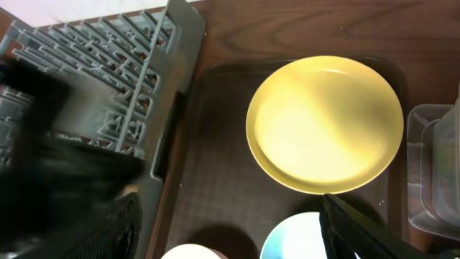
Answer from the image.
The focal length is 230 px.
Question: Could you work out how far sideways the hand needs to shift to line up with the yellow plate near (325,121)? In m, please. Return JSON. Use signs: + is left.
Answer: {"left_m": -0.127}

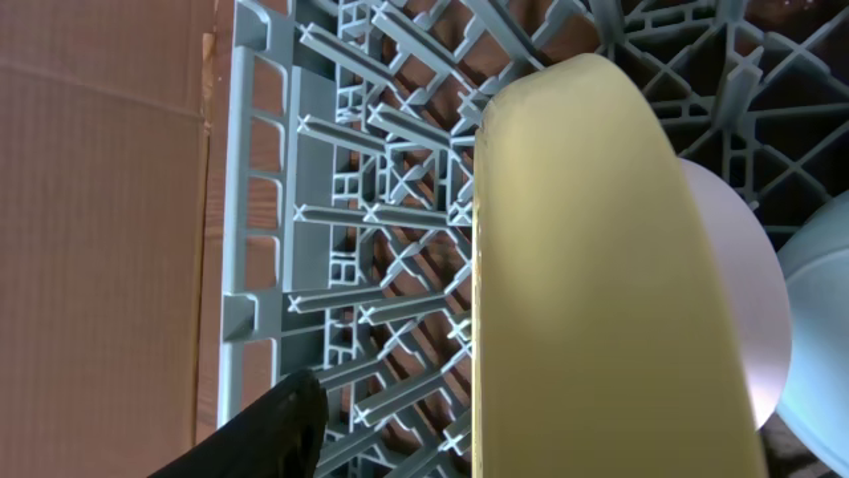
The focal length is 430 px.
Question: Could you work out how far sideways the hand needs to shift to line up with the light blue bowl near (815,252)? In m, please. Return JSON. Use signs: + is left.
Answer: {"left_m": -0.127}

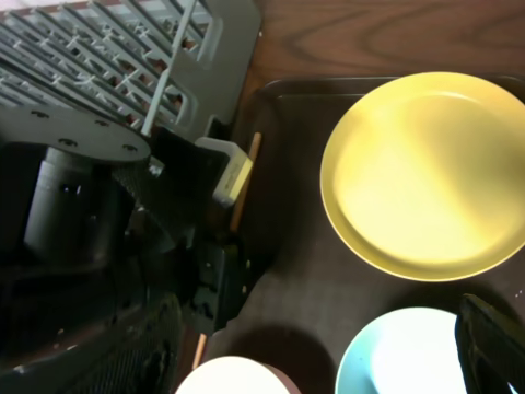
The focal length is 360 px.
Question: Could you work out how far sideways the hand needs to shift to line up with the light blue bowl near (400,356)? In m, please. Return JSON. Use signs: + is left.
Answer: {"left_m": -0.067}

